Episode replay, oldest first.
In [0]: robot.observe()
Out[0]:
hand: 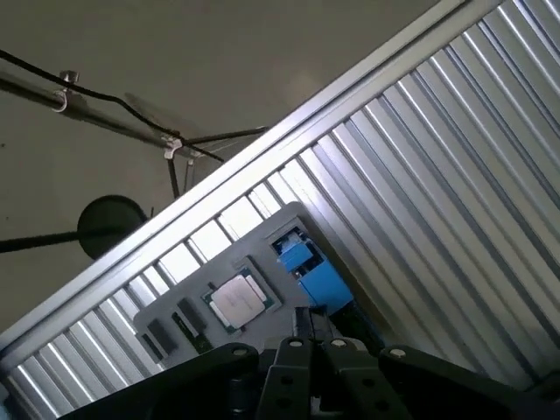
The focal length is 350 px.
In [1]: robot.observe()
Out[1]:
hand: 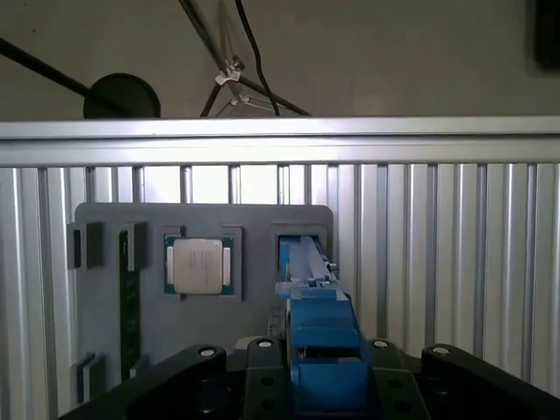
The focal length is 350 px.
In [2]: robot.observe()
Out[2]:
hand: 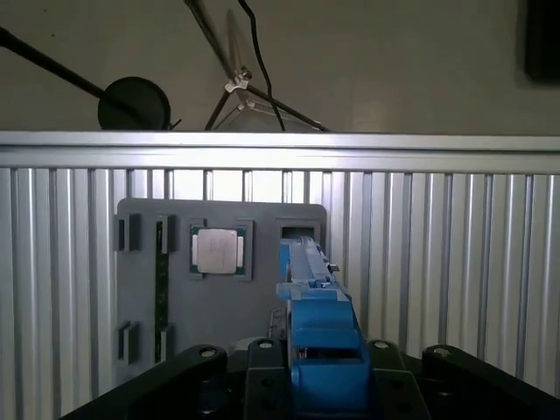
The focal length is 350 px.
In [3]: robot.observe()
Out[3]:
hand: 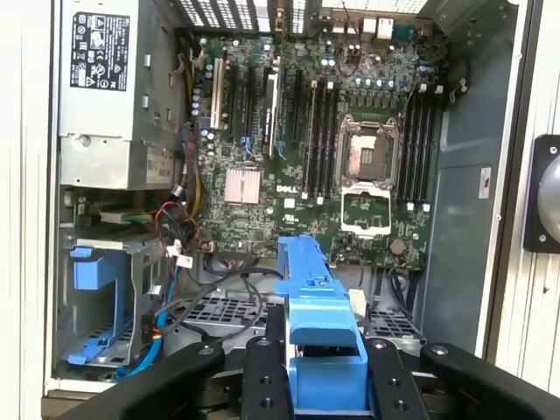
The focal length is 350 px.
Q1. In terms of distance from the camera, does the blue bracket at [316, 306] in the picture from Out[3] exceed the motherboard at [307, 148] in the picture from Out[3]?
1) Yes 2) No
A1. 2)

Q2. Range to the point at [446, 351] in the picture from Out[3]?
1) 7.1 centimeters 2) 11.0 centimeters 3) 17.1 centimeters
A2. 2)

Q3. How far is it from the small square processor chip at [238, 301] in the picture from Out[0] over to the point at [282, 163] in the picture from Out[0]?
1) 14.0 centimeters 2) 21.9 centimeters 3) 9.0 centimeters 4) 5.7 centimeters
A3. 1)

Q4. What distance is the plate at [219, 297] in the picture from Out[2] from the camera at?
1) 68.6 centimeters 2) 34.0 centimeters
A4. 2)

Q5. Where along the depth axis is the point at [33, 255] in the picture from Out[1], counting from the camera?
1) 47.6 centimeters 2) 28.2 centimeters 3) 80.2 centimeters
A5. 2)

